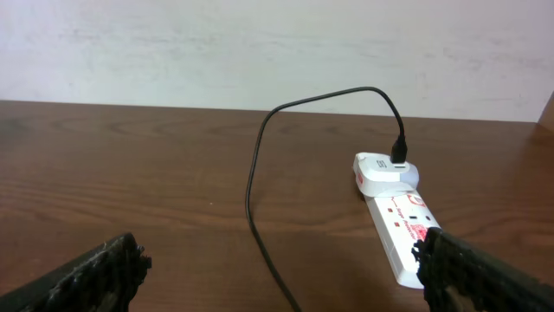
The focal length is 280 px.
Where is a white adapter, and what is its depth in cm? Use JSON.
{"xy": [387, 180], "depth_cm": 32.6}
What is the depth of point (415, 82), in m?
0.578
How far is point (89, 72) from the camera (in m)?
0.572
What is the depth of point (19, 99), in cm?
60.8
